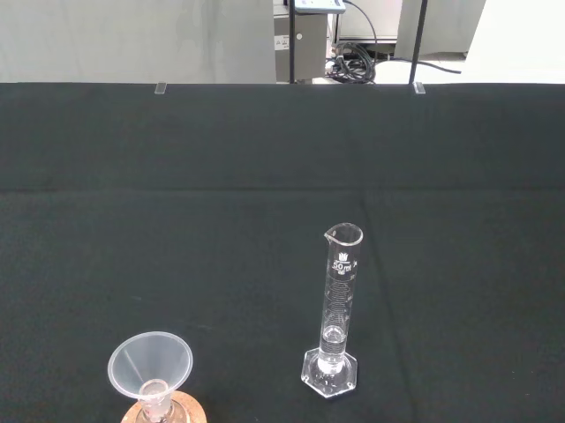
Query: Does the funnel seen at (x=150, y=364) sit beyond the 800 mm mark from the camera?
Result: nope
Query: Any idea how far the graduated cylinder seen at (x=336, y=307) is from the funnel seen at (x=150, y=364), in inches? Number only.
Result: 6.6
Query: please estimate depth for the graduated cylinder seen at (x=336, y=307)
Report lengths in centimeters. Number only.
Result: 49.0
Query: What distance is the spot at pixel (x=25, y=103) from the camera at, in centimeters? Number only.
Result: 97.5
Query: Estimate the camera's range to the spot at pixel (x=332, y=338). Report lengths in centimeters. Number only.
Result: 51.8
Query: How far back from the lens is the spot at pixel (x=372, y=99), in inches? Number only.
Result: 39.9
